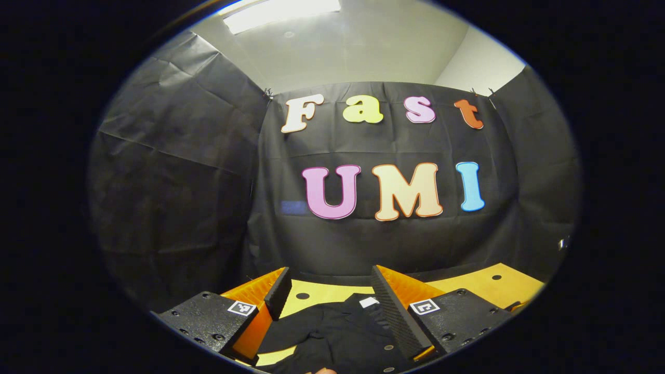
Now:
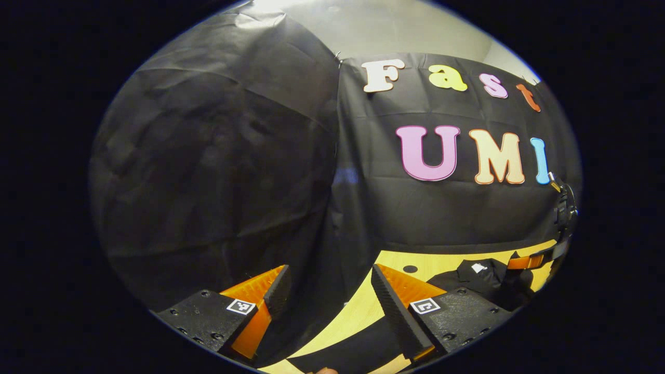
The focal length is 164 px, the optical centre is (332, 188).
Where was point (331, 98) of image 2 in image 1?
[250, 142]
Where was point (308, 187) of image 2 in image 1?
[214, 225]
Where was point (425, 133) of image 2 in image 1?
[327, 174]
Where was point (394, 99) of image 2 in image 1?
[305, 140]
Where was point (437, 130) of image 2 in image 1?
[338, 170]
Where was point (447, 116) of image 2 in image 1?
[351, 154]
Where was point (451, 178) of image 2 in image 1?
[352, 216]
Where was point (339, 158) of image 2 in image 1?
[256, 197]
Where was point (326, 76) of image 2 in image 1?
[246, 119]
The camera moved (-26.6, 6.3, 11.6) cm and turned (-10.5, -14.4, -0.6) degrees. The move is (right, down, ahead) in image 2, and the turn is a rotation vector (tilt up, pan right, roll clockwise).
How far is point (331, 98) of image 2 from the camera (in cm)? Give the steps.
Same point in image 1: (250, 142)
Lens distortion: too large to triangulate
Estimated depth ≈ 76.8 cm
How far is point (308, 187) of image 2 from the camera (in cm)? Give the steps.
Same point in image 1: (214, 225)
Lens distortion: too large to triangulate
Estimated depth ≈ 57.5 cm
